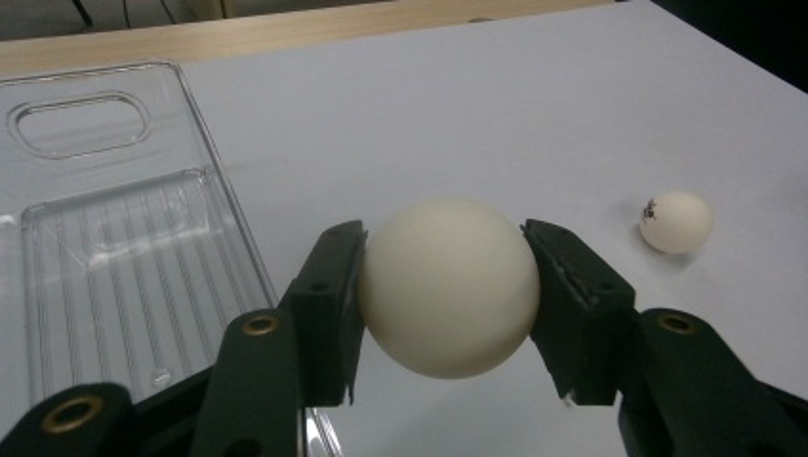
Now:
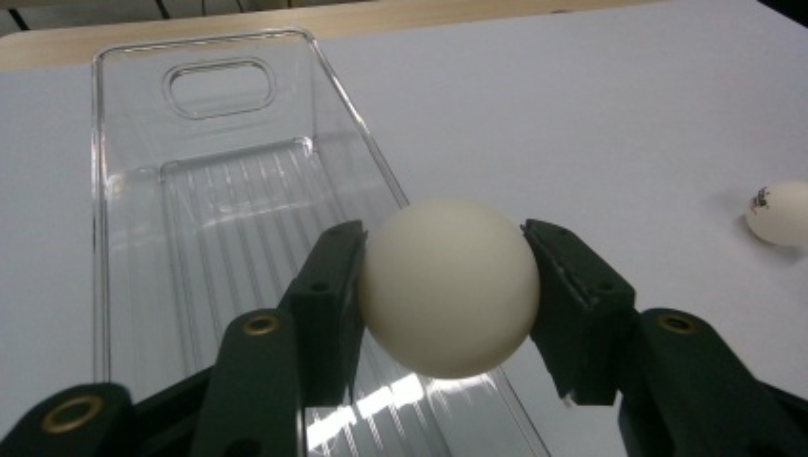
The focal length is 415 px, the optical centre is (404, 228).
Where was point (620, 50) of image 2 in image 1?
[531, 59]
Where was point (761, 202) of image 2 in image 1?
[649, 214]
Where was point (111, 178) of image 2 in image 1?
out of view
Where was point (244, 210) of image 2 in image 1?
[121, 253]
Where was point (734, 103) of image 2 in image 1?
[637, 110]
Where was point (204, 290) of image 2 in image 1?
[67, 349]
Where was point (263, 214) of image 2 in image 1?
[143, 256]
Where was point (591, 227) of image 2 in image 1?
hidden
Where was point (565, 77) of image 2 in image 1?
[474, 89]
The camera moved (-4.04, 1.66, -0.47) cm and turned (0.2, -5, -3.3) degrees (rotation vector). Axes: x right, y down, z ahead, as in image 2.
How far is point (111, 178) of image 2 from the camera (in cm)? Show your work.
Same point in image 1: out of view, so can't triangulate
Depth by eye ≈ 23.4 cm
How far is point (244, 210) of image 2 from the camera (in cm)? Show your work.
Same point in image 1: (121, 253)
Lens distortion: small
Corrected for the turn = (121, 253) rotated by (-0.2, 5, 3.3) degrees = (170, 239)
Shift in x = 170 − 244 = -74 px
Pixels from centre = 170 − 404 = -234 px
Depth = (focal length × move right − pixels from centre × move ahead) ÷ shift = (415 × (-4.04) − (-234) × (-0.47)) ÷ (-74) = (-1676.6 − 109.98) ÷ (-74) = -1786.58 ÷ (-74) = 24.1 cm
